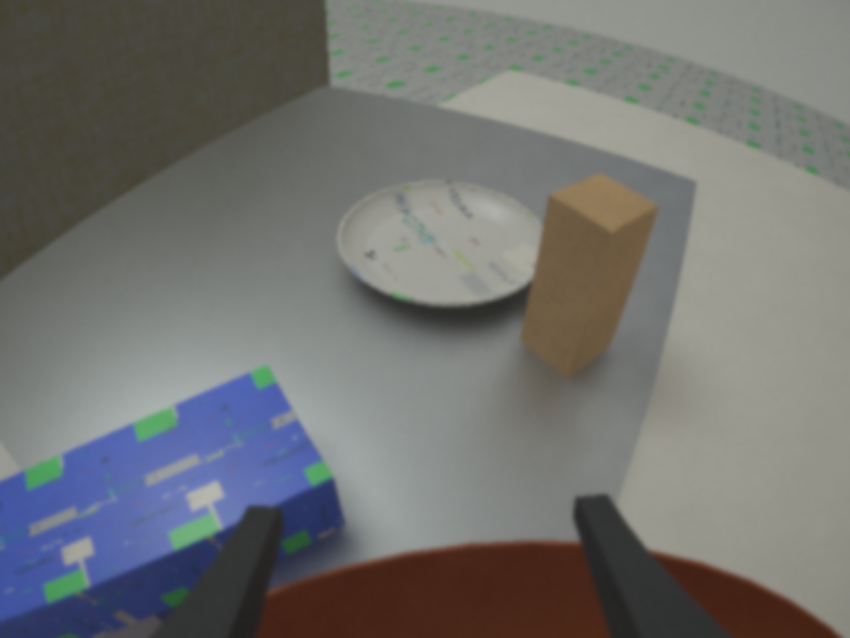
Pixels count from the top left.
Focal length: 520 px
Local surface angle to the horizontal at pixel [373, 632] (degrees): 64
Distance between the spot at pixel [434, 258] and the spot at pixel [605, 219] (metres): 0.144
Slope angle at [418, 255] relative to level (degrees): 0
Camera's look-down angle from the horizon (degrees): 44
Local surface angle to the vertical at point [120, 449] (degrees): 90
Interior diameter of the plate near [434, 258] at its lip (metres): 0.134
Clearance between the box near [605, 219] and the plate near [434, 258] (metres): 0.020
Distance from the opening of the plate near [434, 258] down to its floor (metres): 0.012
